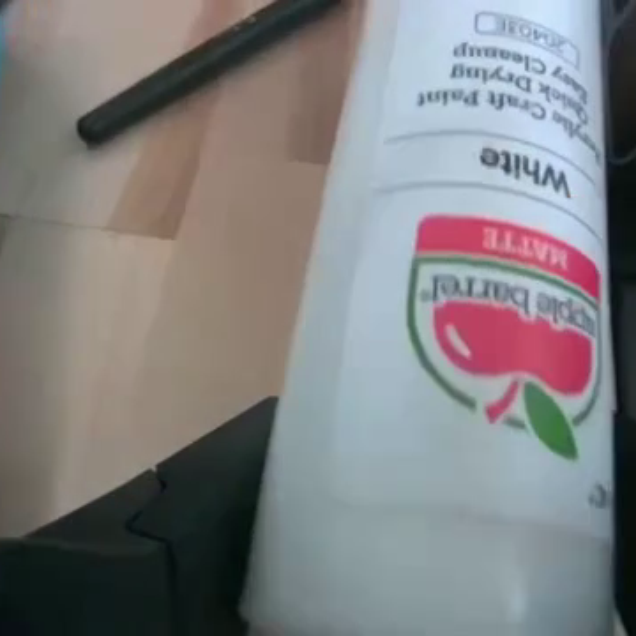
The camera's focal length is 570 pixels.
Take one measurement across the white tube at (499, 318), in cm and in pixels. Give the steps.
True size ≈ 4.4 cm
Endpoints: (299, 318), (608, 318)
Apparent size = 608 − 299 = 309 px
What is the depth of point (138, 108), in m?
0.128
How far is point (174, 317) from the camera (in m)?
0.114
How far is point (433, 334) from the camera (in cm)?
7.2
